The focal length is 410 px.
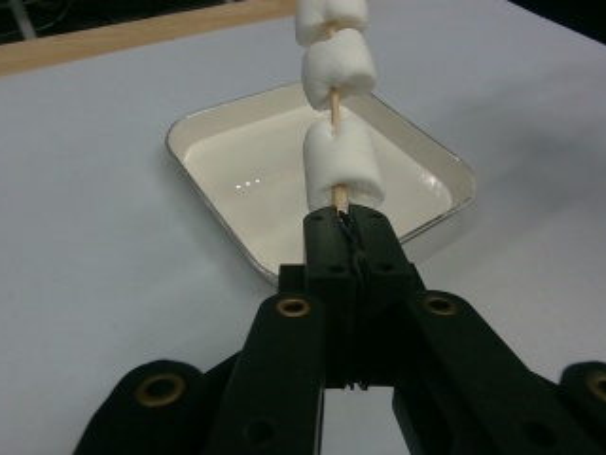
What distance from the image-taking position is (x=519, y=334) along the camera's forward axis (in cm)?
20.2

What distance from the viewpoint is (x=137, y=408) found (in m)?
0.054

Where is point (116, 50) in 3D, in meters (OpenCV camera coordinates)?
(-0.176, -0.167, 0.386)

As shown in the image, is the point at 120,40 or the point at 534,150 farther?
the point at 120,40

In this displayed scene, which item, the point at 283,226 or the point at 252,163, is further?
the point at 252,163

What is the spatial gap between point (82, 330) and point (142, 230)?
0.203 ft

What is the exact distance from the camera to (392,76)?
1.174 feet

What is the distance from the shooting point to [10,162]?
0.827 feet

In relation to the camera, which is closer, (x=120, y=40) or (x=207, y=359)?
(x=207, y=359)

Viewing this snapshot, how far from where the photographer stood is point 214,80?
1.084 ft

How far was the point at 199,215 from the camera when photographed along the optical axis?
23.6cm

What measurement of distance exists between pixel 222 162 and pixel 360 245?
194mm

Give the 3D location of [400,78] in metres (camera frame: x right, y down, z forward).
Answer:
(0.085, -0.129, 0.356)

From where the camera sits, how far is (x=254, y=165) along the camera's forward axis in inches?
10.43

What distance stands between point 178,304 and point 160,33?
0.330m

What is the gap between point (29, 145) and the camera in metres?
0.264

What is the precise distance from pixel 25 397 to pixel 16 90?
0.239m

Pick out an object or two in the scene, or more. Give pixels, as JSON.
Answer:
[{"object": "thin wooden stick", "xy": [338, 196]}]
